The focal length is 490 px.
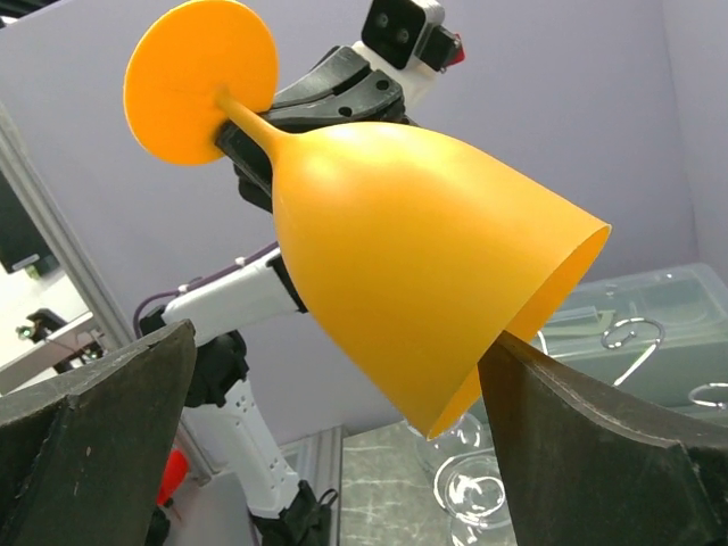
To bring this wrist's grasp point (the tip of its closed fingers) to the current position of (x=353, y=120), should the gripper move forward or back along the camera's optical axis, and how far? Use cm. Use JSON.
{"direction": "forward", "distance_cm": 13.0}

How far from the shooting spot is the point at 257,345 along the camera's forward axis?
3.117 feet

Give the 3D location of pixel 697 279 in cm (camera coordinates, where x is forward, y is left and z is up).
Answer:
(68.8, -46.2, -0.9)

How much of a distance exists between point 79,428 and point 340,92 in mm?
250

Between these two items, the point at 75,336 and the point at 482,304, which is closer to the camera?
the point at 482,304

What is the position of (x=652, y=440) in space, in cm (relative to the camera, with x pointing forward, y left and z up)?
(6.5, -3.8, -2.2)

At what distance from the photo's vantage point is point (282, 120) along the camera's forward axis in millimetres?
246

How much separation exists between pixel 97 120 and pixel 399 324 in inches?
32.80

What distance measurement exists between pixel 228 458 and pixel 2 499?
23.60 inches

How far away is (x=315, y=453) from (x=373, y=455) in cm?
12.8

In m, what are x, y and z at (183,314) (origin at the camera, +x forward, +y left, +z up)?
(0.513, 0.189, -0.043)

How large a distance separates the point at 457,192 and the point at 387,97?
0.574 feet

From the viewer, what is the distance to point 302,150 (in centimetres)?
16.5

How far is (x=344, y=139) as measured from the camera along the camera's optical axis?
0.515ft

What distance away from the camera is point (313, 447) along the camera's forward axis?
981 mm

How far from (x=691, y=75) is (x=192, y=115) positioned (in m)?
0.791

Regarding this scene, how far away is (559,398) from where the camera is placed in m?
0.089

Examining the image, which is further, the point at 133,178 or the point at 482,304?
the point at 133,178

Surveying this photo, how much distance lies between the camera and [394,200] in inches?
5.34

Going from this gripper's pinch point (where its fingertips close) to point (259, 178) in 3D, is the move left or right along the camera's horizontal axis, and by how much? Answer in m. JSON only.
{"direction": "left", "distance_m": 0.045}

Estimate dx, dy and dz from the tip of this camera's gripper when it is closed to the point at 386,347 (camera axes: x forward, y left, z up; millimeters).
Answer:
(-15, -15, -2)

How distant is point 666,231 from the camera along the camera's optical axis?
34.22 inches

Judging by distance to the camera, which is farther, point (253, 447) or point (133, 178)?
point (133, 178)

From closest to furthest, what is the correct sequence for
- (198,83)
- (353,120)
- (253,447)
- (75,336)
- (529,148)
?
(198,83) < (353,120) < (253,447) < (529,148) < (75,336)

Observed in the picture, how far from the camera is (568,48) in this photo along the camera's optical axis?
0.762m

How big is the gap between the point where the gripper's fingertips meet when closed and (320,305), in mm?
9

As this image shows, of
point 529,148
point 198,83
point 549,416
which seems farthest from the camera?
point 529,148
